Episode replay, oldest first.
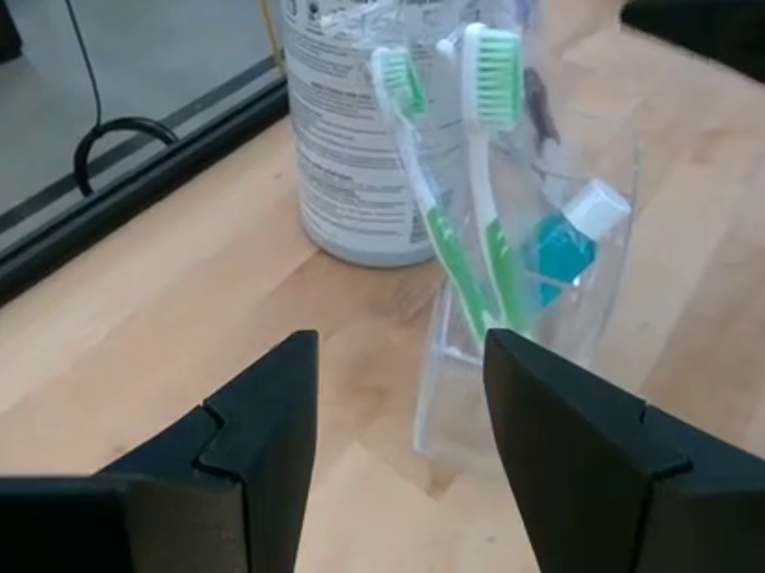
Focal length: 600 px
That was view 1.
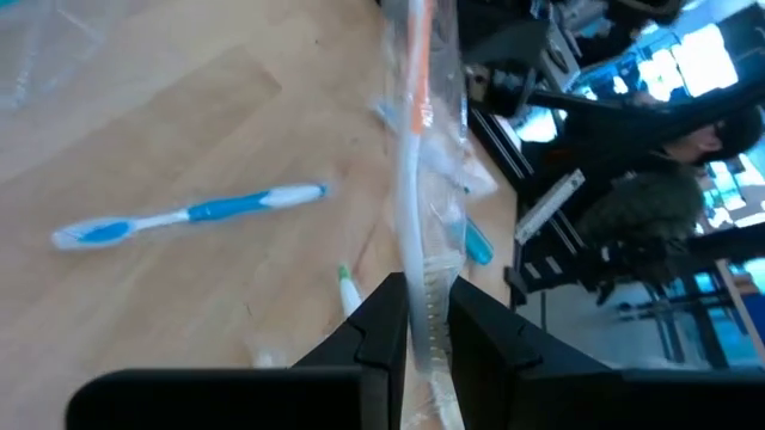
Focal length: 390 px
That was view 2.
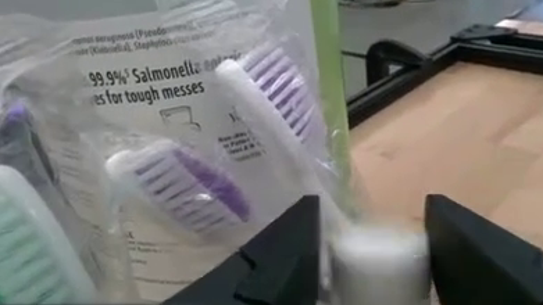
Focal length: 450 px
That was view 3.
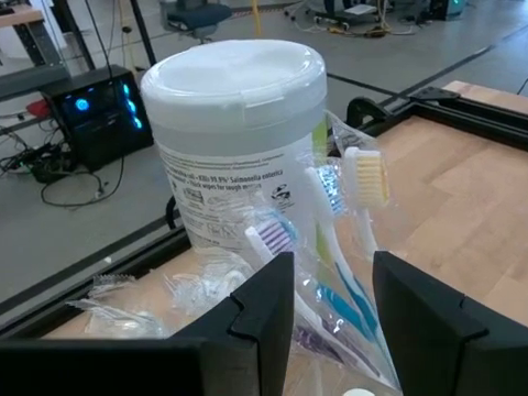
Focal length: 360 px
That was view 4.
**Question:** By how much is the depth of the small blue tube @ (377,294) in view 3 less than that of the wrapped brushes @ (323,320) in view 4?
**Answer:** 0.095 meters

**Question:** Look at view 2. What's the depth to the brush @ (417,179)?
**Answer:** roughly 0.112 meters

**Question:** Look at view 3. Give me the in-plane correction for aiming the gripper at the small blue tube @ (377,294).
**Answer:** 0.000 meters right / 0.009 meters down

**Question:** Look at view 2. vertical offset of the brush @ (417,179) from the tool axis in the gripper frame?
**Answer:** 0.028 meters up

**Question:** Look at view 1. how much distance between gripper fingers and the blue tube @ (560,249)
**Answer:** roughly 0.194 meters

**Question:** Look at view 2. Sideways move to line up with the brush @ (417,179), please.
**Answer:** 0.001 meters left

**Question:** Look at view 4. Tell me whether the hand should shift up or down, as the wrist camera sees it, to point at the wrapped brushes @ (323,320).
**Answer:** down

